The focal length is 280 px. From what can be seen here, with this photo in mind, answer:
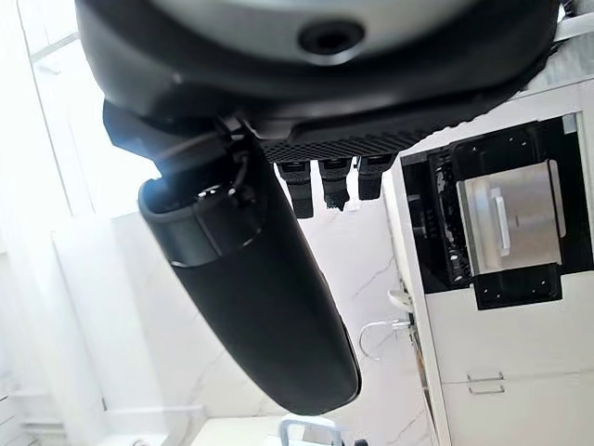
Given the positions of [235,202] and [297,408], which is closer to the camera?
[235,202]

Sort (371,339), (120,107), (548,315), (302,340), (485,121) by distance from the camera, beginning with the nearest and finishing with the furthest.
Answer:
(120,107) < (302,340) < (485,121) < (548,315) < (371,339)

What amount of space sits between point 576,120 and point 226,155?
4.503 ft

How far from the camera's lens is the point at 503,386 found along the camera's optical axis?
1152 millimetres

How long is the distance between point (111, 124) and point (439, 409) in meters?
1.53

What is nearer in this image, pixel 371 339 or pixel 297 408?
pixel 297 408

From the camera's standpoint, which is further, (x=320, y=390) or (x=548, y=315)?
(x=548, y=315)

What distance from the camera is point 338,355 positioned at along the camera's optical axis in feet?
0.29

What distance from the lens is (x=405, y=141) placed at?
3.12 inches

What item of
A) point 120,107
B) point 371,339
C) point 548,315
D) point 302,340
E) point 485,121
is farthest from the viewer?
point 371,339

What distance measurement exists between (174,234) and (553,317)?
1.47 meters

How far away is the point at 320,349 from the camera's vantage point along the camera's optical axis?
8.4cm

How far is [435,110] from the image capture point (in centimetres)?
5.7

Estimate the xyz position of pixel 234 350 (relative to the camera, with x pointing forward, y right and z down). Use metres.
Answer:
(0.081, -0.018, 0.034)

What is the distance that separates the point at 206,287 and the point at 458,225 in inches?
47.66

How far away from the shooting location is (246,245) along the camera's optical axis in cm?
6.6

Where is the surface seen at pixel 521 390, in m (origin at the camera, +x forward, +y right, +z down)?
(1.140, 0.913, 0.646)

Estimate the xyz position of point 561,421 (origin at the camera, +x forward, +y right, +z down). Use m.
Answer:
(1.121, 1.083, 0.773)

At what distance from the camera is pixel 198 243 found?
0.06 meters

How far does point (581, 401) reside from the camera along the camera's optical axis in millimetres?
1095

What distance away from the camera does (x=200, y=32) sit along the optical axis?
4.4 centimetres

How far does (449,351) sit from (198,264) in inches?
54.41

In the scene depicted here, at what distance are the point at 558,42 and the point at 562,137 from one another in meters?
0.49
